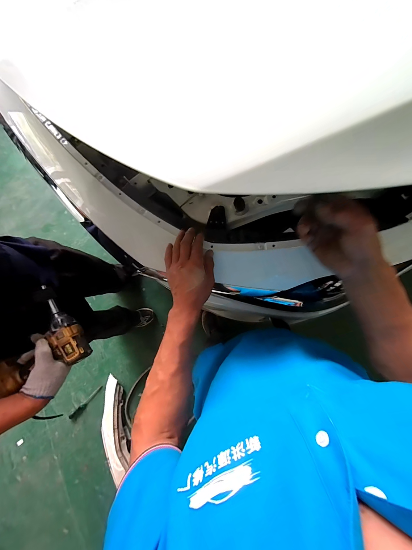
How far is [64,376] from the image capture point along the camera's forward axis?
52.2 centimetres

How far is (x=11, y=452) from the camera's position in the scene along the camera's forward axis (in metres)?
1.39

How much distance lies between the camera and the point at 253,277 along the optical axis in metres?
0.65

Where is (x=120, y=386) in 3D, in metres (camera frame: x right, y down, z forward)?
(-0.533, 0.698, 1.387)

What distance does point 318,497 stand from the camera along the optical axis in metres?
0.15

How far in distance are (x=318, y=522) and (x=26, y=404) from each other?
1.832ft

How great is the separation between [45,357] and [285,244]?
1.885ft

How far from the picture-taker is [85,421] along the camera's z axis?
4.569 feet

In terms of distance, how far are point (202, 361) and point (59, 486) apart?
154.5 cm

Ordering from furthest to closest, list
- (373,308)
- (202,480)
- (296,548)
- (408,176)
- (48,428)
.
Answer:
1. (48,428)
2. (408,176)
3. (373,308)
4. (202,480)
5. (296,548)

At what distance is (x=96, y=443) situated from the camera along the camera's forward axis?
4.459 ft

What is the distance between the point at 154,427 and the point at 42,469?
65.94 inches

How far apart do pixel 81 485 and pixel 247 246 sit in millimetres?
1716

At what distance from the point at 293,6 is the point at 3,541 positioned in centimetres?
328.1

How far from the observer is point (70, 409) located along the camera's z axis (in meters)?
1.40

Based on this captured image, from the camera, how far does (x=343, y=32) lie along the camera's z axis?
106.6 centimetres

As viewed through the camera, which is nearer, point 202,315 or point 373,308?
point 373,308

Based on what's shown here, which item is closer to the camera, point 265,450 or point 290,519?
point 290,519

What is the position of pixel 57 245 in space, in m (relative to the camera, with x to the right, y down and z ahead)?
(-0.561, -0.112, 0.835)

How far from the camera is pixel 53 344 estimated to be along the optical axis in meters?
0.52

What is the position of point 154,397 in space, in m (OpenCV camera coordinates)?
(-0.083, 0.196, 0.356)

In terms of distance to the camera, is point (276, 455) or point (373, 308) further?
point (373, 308)

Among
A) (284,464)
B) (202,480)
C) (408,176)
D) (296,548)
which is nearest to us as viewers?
(296,548)
